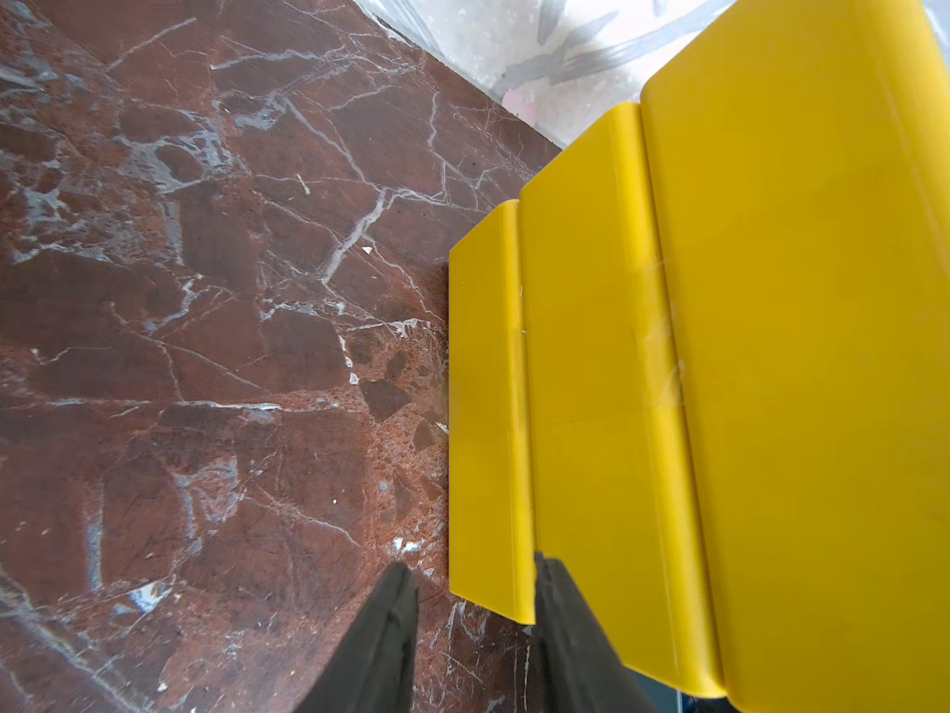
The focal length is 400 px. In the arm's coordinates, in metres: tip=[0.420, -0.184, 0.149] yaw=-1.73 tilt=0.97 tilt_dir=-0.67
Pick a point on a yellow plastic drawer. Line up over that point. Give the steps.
Yellow plastic drawer: pixel (617, 523)
Where the gripper would land: (316, 541)
Gap right in the picture ≈ 0.063 m
Gap up in the picture ≈ 0.010 m
Picture right, in the arm's axes = (cos(yaw), sin(yaw)) = (cos(-1.73), sin(-1.73)) = (-0.159, -0.987)
Picture up, in the arm's axes = (-sin(yaw), cos(yaw)) = (0.987, -0.159)
Move = gap right · picture right + gap up · picture up = 0.063 · (-0.159, -0.987) + 0.010 · (0.987, -0.159) = (0.000, -0.064) m
New position = tip + move = (0.420, -0.184) + (0.000, -0.064) = (0.420, -0.248) m
Length of the move = √(0.000² + (-0.064)²) = 0.064 m
Lined up to begin with (within 0.02 m)? 0.064 ≥ 0.02, so no
